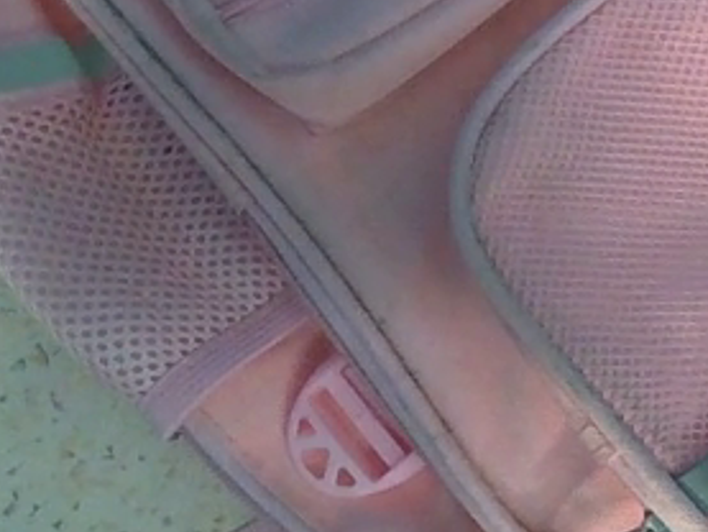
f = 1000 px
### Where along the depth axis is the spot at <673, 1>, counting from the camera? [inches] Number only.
7.7

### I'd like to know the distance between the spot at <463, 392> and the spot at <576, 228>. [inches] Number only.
1.7

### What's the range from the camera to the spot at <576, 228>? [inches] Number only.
7.5

